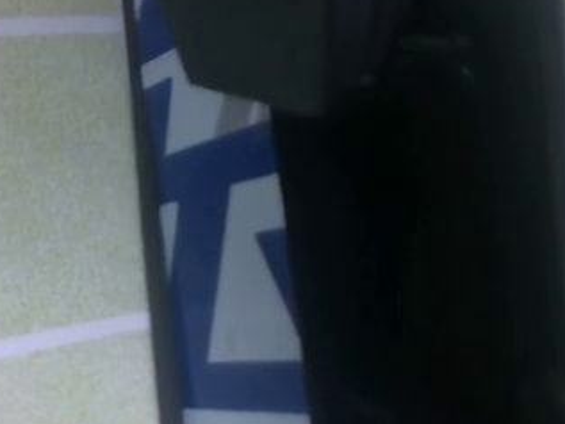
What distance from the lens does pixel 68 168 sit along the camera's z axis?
0.16 metres

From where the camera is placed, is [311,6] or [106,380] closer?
[311,6]

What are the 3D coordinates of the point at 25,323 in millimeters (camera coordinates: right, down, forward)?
(-38, 16, 156)

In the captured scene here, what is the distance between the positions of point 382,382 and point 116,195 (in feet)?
0.16

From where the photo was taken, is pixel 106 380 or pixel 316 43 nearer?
pixel 316 43

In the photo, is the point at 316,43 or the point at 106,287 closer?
the point at 316,43

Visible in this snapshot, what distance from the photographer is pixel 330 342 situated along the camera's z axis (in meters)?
0.15

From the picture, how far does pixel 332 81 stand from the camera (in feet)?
0.36

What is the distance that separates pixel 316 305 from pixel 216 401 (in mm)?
23

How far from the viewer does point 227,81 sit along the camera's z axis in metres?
0.12

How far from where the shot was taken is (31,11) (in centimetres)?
16.2

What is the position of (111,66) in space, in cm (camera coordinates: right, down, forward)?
(-2.7, -2.3, 16.9)

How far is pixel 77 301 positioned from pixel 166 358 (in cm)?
1.7

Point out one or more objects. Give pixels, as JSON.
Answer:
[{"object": "case", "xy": [444, 253]}]

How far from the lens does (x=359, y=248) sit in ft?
0.52

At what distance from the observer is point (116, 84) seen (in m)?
0.17

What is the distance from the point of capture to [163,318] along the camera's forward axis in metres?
0.17
